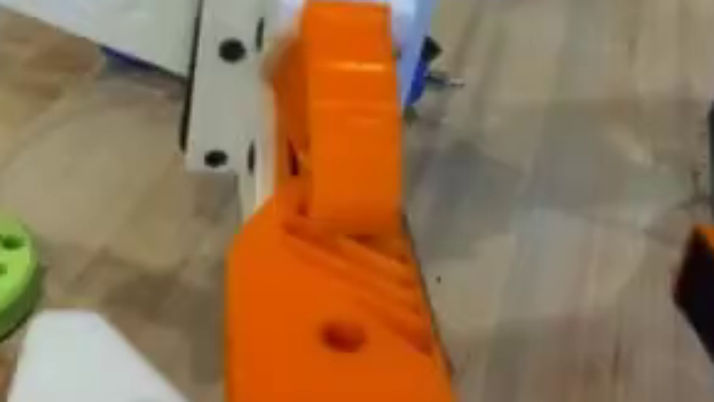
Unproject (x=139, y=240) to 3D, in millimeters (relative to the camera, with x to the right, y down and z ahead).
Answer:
(-109, 20, 437)

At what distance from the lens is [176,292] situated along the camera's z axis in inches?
16.17

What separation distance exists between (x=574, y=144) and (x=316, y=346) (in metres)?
0.418

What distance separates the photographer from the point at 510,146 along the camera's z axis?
539mm

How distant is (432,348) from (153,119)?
0.399 m

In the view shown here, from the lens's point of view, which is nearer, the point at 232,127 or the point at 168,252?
the point at 232,127

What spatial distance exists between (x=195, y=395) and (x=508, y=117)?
11.42 inches

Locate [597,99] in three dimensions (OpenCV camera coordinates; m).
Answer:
(0.152, -0.065, 0.596)

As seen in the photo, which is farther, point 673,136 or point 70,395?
point 673,136

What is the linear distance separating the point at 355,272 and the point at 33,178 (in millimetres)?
344

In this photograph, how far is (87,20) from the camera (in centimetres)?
29.1

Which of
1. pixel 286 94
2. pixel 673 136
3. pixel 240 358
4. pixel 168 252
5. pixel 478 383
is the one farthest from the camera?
pixel 673 136

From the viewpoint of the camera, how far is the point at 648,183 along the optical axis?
1.709 ft

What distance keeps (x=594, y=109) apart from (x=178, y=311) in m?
0.312

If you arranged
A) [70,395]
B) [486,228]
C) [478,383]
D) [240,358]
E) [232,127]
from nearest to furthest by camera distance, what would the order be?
[70,395]
[240,358]
[232,127]
[478,383]
[486,228]

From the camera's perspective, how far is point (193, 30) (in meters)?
0.278

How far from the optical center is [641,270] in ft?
1.506

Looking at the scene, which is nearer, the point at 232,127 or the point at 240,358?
the point at 240,358

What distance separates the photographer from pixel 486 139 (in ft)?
1.786

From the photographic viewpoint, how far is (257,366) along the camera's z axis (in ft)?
0.495

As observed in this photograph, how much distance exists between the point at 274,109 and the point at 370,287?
0.067 m

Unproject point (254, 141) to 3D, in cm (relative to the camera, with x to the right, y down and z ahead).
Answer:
(-3.0, -1.7, 26.2)

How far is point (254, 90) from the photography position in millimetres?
257
